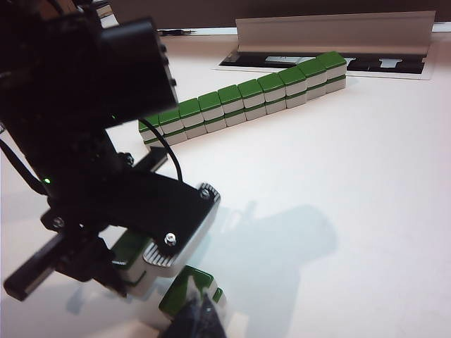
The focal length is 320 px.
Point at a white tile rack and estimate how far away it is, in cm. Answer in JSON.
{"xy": [330, 32], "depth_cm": 59.2}
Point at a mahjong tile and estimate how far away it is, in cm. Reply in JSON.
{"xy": [130, 256], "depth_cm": 26.5}
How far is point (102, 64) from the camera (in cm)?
18.8
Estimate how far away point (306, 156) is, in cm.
41.8
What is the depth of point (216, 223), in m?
0.38
